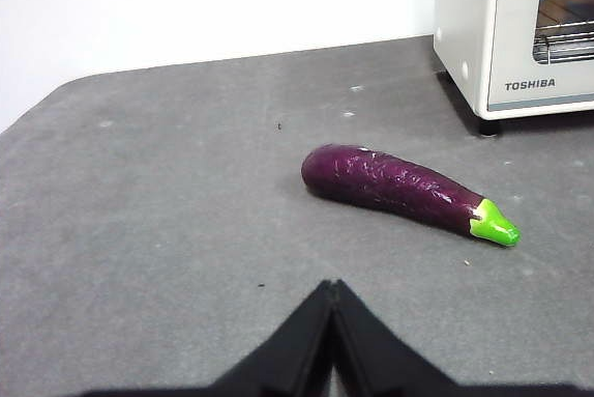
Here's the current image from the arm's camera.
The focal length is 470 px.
Input: How much lateral travel brings the tool tip in line with the eggplant located at (406, 192)? Reply in plain English.
Output: Approximately 5 centimetres right.
Input: What is the remaining forward travel for the fingers to reach the eggplant located at (406, 192)? Reply in plain English.
Output: It's 21 centimetres.
